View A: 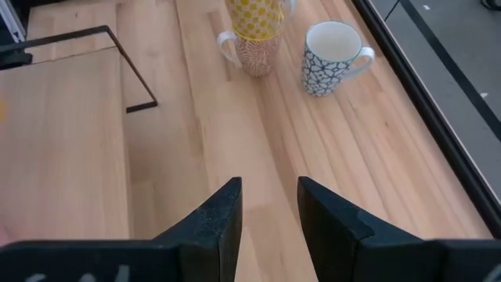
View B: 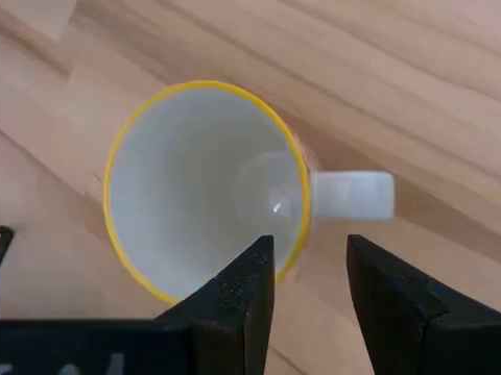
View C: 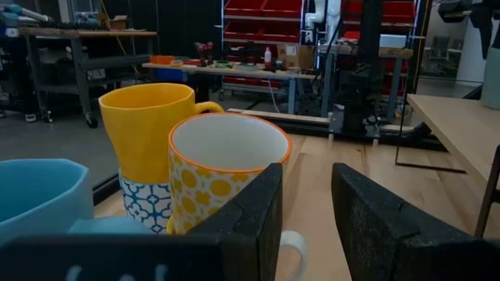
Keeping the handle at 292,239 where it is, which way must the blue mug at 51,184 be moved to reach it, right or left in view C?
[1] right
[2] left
1
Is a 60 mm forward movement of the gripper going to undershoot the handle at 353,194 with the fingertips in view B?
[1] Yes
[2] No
2
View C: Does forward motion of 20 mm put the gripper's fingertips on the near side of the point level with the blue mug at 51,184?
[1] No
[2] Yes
2
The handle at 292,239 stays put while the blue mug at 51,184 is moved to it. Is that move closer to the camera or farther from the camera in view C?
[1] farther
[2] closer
1
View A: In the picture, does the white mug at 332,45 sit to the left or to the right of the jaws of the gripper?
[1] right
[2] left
1
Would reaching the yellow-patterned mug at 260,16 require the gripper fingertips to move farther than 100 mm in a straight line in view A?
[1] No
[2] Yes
2
